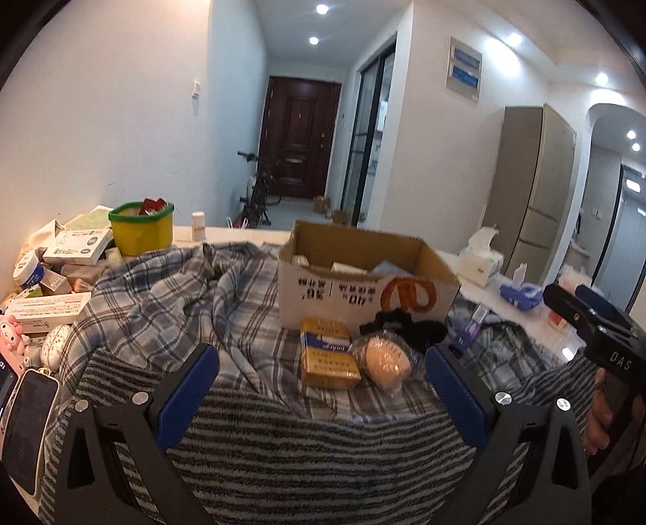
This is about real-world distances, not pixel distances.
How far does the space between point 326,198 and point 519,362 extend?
3.473m

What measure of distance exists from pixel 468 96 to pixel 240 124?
7.019 feet

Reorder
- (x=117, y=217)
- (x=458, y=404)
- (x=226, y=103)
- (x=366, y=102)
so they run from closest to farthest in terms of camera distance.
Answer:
(x=458, y=404) < (x=117, y=217) < (x=226, y=103) < (x=366, y=102)

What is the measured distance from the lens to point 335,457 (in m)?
0.128

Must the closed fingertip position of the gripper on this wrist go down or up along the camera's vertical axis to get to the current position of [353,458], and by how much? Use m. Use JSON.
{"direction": "down", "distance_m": 0.091}

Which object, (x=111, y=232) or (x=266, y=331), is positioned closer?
(x=266, y=331)

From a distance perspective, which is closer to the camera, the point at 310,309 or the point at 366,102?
the point at 310,309

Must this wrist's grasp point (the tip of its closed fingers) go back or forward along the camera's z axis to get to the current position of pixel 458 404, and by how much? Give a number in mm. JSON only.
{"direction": "back", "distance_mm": 58}

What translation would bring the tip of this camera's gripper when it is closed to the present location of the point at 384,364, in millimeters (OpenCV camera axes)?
(57, 50, 85)

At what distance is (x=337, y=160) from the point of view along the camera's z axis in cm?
354.1

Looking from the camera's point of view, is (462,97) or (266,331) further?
(462,97)

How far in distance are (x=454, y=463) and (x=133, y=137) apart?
1.103m

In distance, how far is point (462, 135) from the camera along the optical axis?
1.425m

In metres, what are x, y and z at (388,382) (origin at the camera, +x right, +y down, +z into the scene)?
(0.061, 0.102, 0.210)

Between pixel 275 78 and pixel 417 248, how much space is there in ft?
13.908

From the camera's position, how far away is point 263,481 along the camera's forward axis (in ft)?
0.345

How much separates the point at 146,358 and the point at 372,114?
273.6cm

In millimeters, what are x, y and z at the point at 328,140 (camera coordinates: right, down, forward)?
(103, -2204, 3719)

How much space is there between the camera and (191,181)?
49.34 inches

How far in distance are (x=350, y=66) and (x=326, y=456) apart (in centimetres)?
426.8

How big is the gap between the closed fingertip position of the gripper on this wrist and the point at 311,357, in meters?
0.104

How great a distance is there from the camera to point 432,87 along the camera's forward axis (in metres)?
1.244

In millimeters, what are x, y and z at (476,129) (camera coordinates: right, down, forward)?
(1180, -1096, 1397)

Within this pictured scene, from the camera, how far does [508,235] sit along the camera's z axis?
146.5 centimetres

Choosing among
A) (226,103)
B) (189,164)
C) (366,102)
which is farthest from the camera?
(366,102)

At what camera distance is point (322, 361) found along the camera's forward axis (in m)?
0.222

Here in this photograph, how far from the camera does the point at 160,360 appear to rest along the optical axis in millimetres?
197
